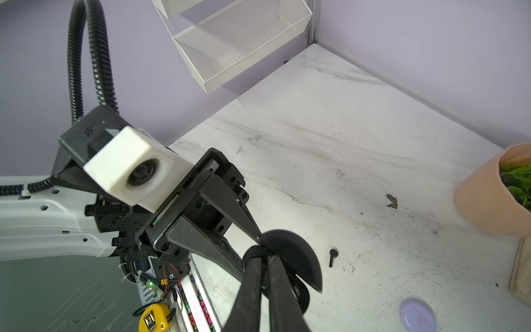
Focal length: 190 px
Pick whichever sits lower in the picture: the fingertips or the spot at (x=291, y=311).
The spot at (x=291, y=311) is lower in the picture.
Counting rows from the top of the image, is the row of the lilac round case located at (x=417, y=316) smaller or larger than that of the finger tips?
The row number is larger for the lilac round case located at (x=417, y=316).
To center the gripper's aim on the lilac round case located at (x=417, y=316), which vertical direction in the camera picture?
It has to go down to point at the lilac round case located at (x=417, y=316).
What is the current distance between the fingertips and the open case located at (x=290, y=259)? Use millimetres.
Distance is 24 millimetres.
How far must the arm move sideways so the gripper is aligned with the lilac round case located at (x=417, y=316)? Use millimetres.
That's 260 millimetres to the right.
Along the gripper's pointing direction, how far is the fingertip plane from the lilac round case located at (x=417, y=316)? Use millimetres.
About 103 millimetres.
